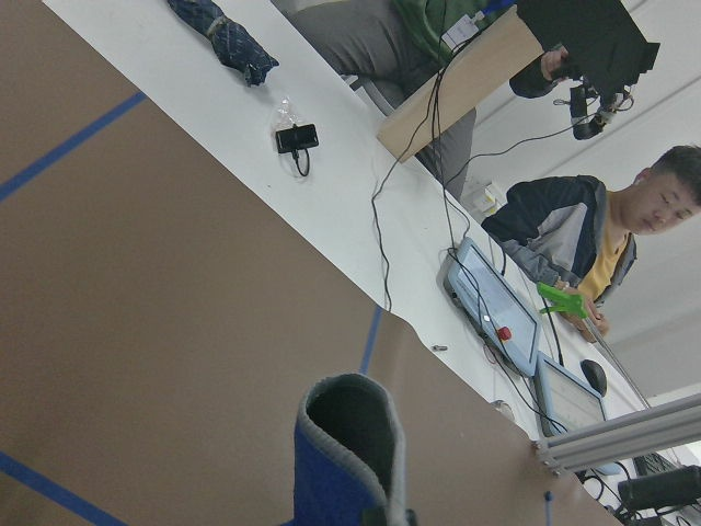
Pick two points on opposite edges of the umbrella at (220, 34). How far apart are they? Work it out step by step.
True size ≈ 5.6 cm
Edge pixels: (212, 44), (234, 21)
Size in the image = √((234 − 212)² + (44 − 21)²) = 32 px
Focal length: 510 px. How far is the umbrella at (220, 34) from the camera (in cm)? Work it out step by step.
Distance = focal length × true size / size in the image = 510 × 5.6 / 32 = 89.2 cm
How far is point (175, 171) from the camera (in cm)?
57.4
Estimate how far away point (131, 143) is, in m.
0.548
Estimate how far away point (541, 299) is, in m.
1.467
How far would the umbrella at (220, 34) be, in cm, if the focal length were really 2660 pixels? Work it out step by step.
Distance = focal length × true size / size in the image = 2660 × 5.6 / 32 = 465.5 cm
